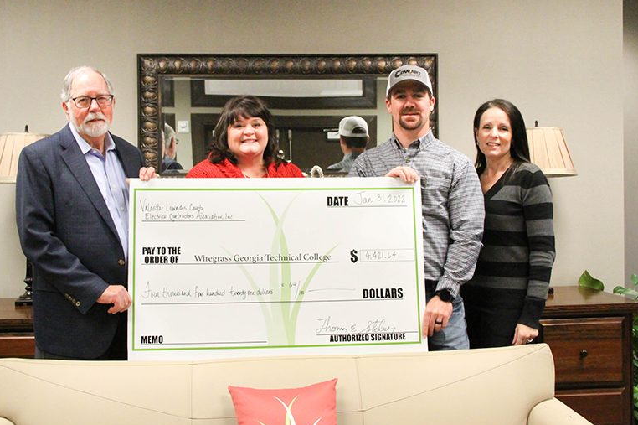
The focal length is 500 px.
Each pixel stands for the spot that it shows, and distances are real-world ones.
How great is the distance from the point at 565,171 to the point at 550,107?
51 centimetres

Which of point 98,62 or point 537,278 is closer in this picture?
point 537,278

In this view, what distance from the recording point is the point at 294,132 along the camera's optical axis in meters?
2.86

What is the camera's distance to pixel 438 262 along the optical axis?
1.75 meters

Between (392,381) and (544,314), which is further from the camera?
(544,314)

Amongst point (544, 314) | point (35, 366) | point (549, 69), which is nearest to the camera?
point (35, 366)

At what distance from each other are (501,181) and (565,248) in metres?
1.40

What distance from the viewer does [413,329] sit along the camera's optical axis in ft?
5.55

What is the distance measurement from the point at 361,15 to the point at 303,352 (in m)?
2.05

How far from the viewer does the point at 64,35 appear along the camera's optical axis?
2748 mm

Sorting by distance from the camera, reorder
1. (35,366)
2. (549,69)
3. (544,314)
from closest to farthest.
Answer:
(35,366)
(544,314)
(549,69)

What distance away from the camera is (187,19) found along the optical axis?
2802mm

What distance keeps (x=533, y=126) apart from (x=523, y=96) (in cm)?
19

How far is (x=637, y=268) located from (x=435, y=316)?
3.60m

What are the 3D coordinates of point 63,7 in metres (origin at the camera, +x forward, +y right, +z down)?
(2.74, -1.44, -1.16)

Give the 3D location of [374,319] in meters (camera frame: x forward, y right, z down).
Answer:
(1.69, 0.19, 0.36)

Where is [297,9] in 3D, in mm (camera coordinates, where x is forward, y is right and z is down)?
(2859, -125, -1175)

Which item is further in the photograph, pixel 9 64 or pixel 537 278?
pixel 9 64

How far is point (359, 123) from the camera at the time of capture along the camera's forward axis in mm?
2881

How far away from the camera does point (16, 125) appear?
2.73 metres

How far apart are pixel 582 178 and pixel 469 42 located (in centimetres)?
106

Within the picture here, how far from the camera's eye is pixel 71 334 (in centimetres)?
164

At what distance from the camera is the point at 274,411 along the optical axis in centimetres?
145
